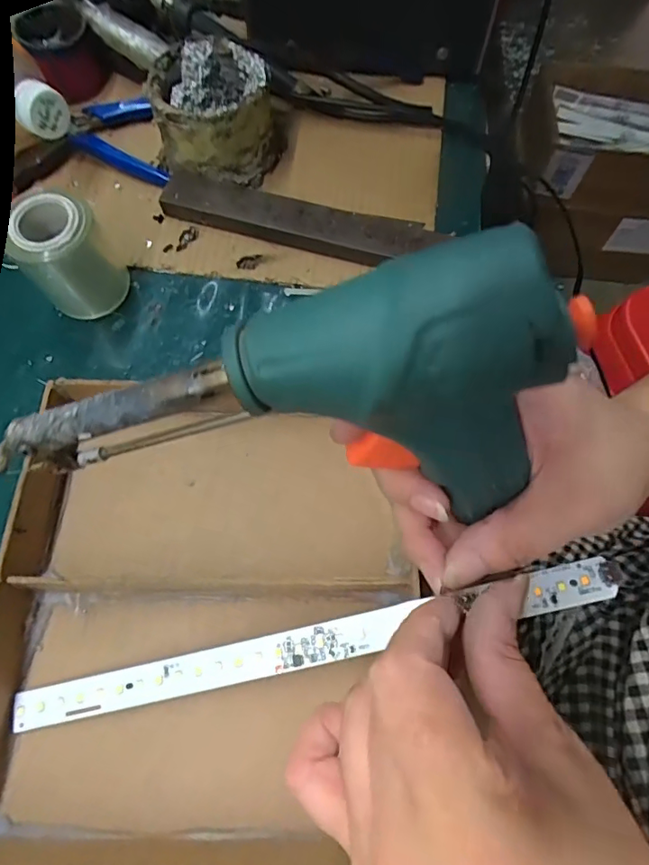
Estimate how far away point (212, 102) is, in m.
0.329
